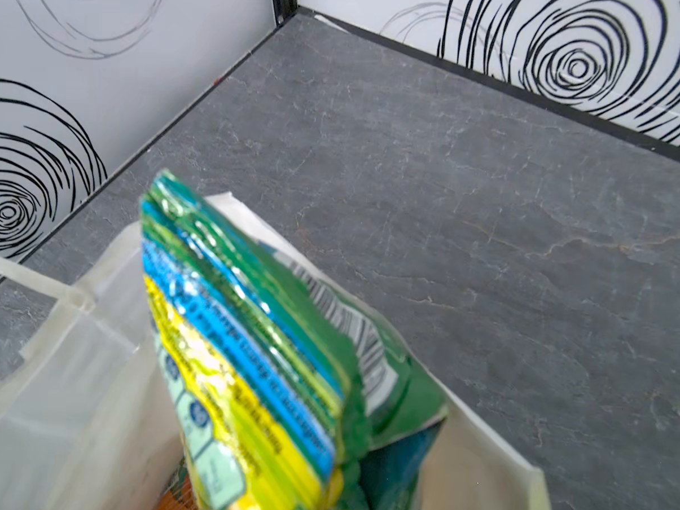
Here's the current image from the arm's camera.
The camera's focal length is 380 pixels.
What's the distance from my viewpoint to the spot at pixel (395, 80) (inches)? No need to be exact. 21
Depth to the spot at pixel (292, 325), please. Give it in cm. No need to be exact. 6
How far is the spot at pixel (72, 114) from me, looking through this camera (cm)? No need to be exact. 45
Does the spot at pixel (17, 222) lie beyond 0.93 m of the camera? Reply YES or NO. NO.
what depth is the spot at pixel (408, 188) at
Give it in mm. 458
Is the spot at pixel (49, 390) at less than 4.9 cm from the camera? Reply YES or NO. NO.
